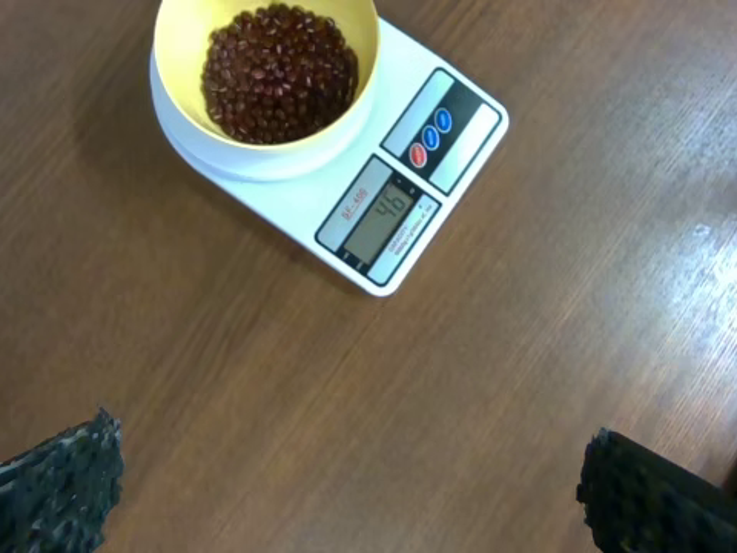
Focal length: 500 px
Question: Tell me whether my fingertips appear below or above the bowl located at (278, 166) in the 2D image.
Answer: below

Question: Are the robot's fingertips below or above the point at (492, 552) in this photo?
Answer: above

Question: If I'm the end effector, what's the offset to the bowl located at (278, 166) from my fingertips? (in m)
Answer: 0.047 m to the left, 0.002 m up and 0.218 m forward

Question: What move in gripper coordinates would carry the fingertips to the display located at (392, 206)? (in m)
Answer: 0.021 m to the right, 0.028 m down and 0.237 m forward

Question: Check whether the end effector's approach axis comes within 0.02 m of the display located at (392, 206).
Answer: no

